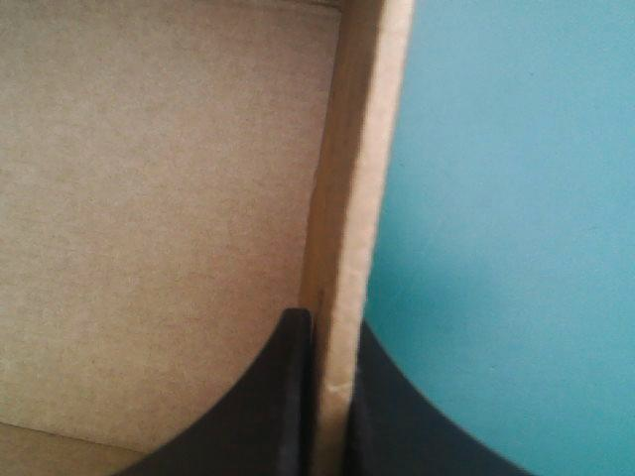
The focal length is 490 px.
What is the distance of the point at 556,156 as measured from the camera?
171mm

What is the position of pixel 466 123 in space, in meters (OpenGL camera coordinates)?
(0.053, 0.032, -0.172)

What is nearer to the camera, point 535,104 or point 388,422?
point 388,422

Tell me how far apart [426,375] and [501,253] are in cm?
5.1

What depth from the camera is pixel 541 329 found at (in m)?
0.174

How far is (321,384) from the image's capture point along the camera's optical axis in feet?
0.269

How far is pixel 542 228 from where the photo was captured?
0.172 m

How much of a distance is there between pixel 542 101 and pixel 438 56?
0.039 metres

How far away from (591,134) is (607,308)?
0.061 m

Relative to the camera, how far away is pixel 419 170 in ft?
0.572

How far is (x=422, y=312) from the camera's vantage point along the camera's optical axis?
0.579 ft

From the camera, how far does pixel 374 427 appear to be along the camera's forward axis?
7.1cm

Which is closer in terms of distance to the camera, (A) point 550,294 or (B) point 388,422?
(B) point 388,422

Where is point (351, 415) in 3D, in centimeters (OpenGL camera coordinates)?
(0.6, -3.2, -7.9)

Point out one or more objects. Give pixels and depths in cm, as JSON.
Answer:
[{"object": "tray floor", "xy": [159, 198], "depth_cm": 16.7}]

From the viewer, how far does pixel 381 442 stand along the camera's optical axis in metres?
0.067

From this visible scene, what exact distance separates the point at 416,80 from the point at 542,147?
1.94 inches
